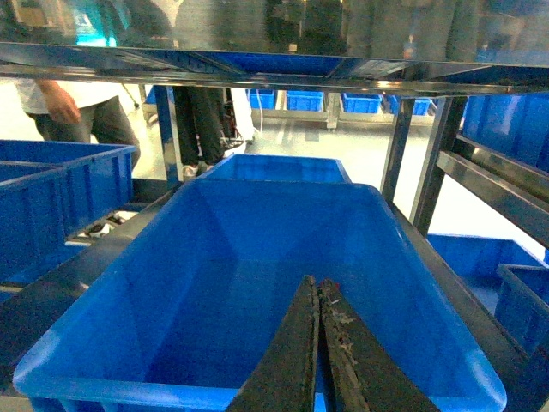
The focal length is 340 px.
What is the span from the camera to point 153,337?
41.5 cm

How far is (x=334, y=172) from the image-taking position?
990 mm

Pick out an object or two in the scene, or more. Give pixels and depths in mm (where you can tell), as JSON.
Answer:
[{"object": "shelf tier", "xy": [258, 72]}, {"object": "blue box", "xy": [214, 284], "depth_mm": 594}]

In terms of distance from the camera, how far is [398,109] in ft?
3.124

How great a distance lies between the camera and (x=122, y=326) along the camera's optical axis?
0.337 meters

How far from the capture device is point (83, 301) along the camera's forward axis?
0.290 meters

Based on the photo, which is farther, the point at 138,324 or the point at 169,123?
the point at 169,123

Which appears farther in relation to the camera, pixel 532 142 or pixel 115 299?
pixel 532 142

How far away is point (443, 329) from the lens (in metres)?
0.288

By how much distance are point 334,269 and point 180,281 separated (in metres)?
0.282

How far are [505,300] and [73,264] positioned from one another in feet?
2.770

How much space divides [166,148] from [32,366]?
882 millimetres

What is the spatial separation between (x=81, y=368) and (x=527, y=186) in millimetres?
732

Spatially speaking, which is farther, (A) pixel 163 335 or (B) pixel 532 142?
(B) pixel 532 142

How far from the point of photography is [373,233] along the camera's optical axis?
55.6 cm

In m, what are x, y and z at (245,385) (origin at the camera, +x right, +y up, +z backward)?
(-0.006, -0.031, -0.063)

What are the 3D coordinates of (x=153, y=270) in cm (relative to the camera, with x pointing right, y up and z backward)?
(-15.1, -6.8, -42.0)

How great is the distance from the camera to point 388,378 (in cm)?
6.4
